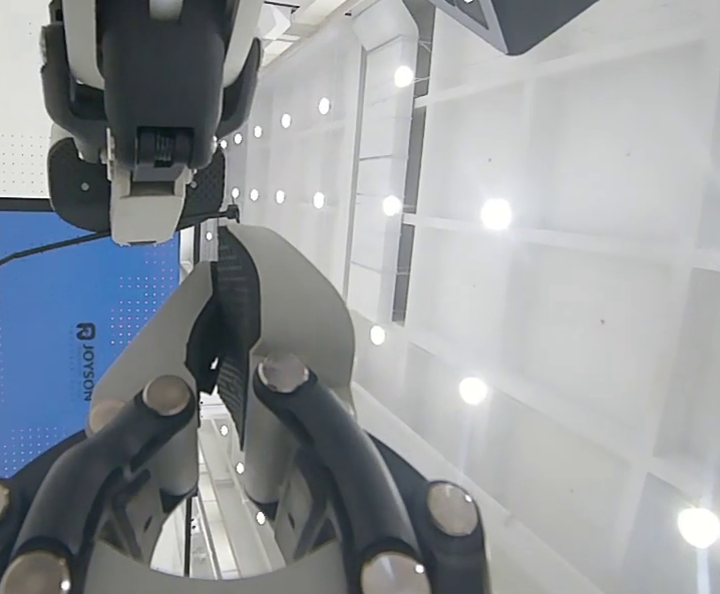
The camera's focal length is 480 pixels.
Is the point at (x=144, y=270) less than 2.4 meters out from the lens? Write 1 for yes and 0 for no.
1
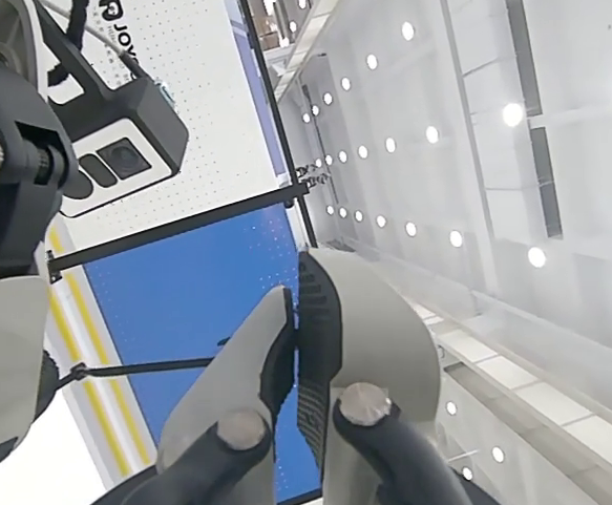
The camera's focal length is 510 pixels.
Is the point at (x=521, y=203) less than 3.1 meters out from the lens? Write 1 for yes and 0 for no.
0
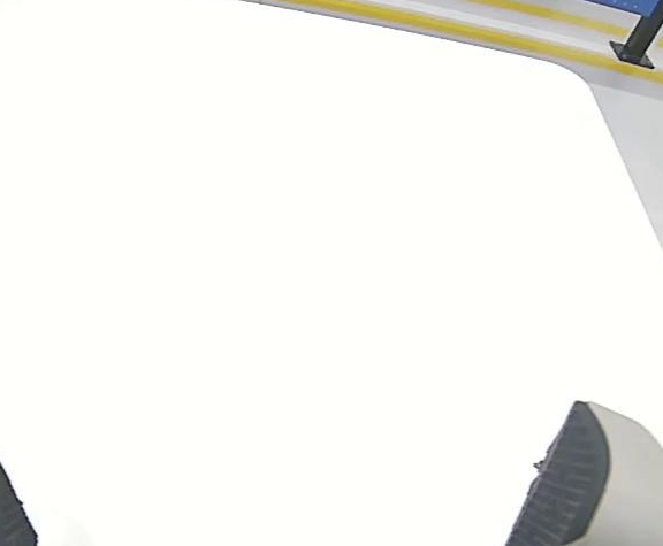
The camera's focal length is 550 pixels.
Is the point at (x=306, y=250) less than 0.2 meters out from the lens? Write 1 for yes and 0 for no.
0
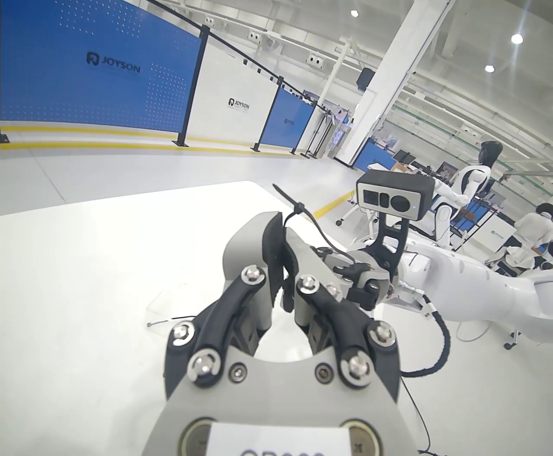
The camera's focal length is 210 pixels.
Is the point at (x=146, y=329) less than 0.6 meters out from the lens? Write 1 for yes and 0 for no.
1
